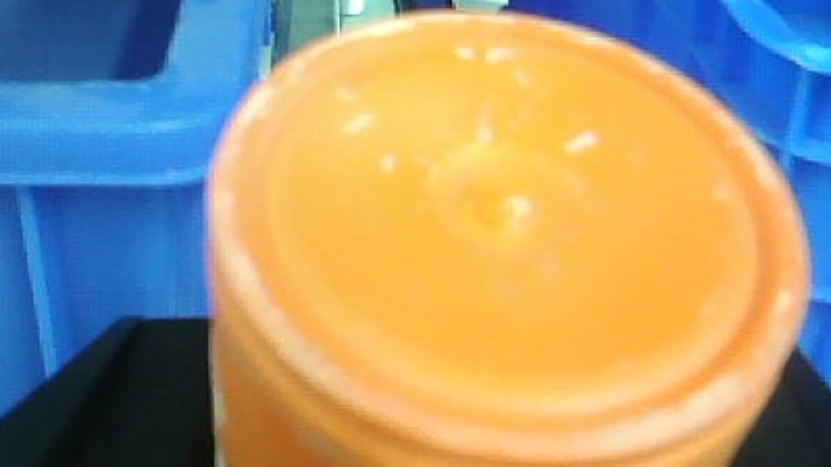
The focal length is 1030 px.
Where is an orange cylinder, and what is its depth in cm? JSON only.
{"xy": [502, 259], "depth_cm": 7.8}
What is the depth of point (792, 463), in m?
0.082
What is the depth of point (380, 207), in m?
0.080
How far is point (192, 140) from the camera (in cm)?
20.6
